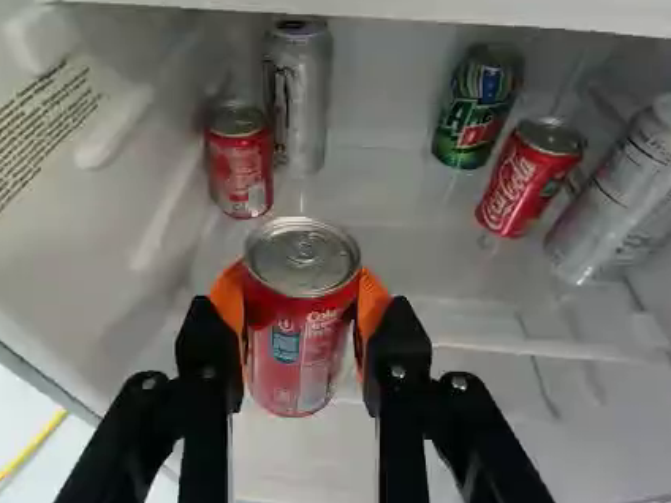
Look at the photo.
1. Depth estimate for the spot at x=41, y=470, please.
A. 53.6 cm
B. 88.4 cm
A.
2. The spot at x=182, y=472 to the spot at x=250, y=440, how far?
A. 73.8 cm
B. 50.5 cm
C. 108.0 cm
B.
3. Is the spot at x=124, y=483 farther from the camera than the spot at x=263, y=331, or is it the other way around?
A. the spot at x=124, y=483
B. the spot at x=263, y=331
B.
